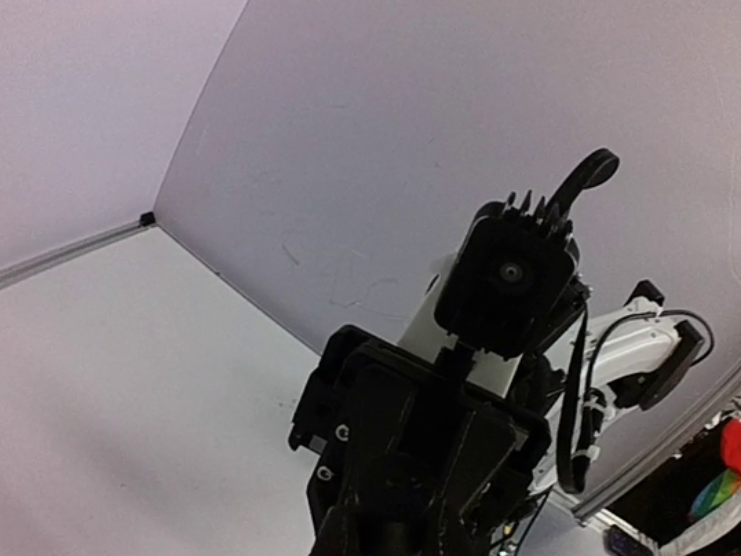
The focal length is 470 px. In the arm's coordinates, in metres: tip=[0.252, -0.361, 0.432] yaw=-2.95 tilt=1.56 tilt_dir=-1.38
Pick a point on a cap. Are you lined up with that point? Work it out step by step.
Cap: at (393, 533)
Where the gripper would land if lowered vertically: below the image
Offset right in the image: about -0.005 m
Offset up in the image: about -0.009 m, after correcting for the viewing angle (in raw pixels, the point is above the landing spot)
Image right, in the arm's axes = (cos(yaw), sin(yaw)) = (cos(-2.95), sin(-2.95)) = (-0.982, -0.190)
Image up, in the arm's axes = (-sin(yaw), cos(yaw)) = (0.190, -0.982)
Move = offset right * image right + offset up * image up = -0.005 * (-0.982, -0.190) + (-0.009) * (0.190, -0.982) = (0.003, 0.010) m
New position = tip + move = (0.252, -0.361) + (0.003, 0.010) = (0.255, -0.351) m
Distance to move = sqrt(0.003^2 + 0.010^2) = 0.010 m
Lined up (within 0.02 m)? 0.010 < 0.02, so yes
